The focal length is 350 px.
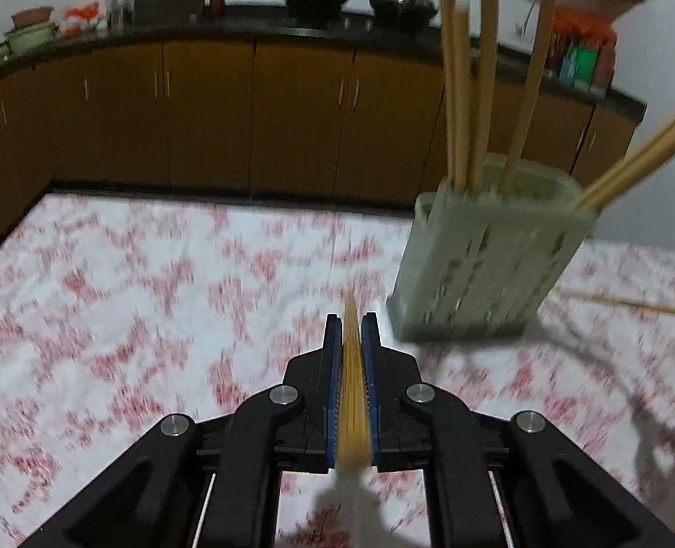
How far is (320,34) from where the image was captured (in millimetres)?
1088

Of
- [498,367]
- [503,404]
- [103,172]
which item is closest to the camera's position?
[503,404]

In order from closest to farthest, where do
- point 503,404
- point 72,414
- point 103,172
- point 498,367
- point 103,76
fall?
point 72,414
point 503,404
point 498,367
point 103,76
point 103,172

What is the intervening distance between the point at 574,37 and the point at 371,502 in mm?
2237

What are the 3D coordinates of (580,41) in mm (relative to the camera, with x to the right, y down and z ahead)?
(1356, -1254, 1300)

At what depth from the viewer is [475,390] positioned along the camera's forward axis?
0.846 ft

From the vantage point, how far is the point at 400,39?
3.849 ft

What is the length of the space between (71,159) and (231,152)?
889 millimetres

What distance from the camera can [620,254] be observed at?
453 mm

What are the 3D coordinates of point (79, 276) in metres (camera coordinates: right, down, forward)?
(-0.255, 0.010, 0.283)

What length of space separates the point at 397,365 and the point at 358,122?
54.87 inches

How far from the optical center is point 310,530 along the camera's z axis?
0.17m

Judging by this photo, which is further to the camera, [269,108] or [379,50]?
[269,108]

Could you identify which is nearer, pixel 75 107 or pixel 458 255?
pixel 458 255

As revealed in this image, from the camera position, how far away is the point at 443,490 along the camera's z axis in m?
0.05

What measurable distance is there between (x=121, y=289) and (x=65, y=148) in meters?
1.65

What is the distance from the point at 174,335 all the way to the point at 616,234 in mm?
2137

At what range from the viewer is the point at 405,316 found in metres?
0.28

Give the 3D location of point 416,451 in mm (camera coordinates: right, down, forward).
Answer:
(16, 37, 66)

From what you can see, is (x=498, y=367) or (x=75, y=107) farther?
(x=75, y=107)

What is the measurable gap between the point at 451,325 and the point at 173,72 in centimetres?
140.7

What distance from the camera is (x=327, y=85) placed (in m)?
1.22

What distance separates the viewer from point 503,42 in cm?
153.1
